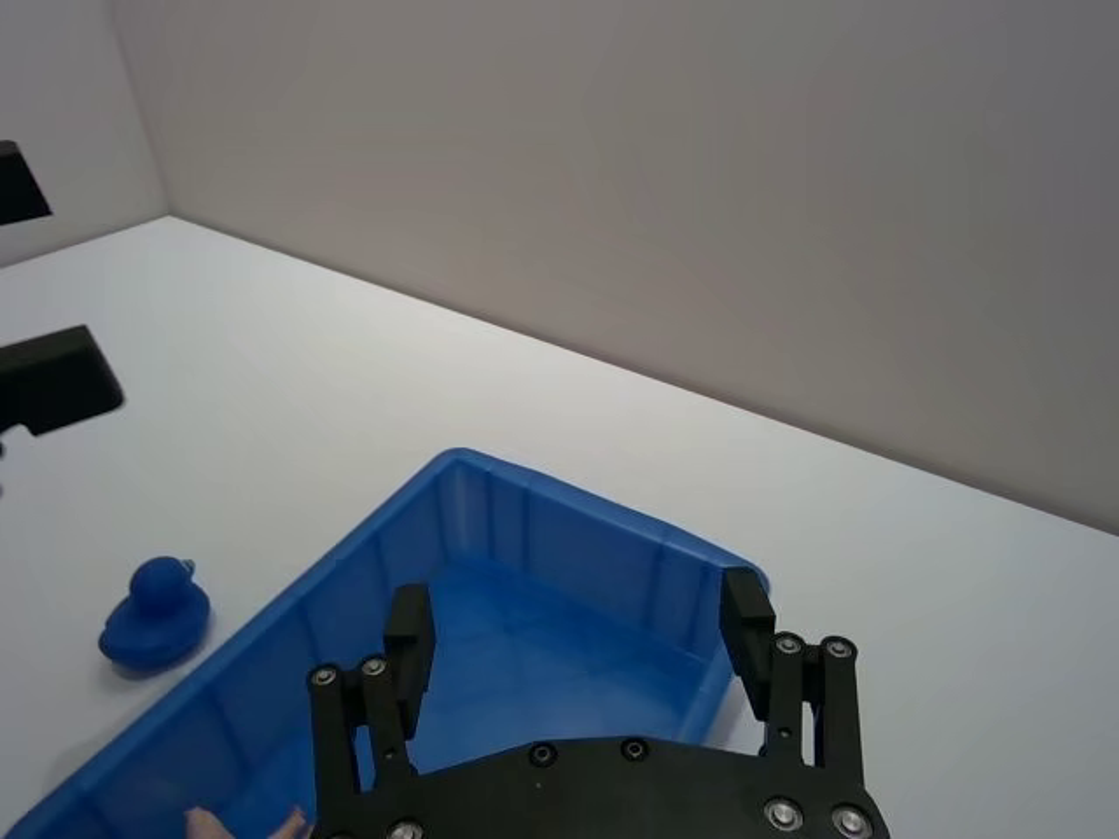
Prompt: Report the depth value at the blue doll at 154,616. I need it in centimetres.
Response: Depth: 33.0 cm.

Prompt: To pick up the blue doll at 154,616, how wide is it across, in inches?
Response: Looks like 1.7 in.

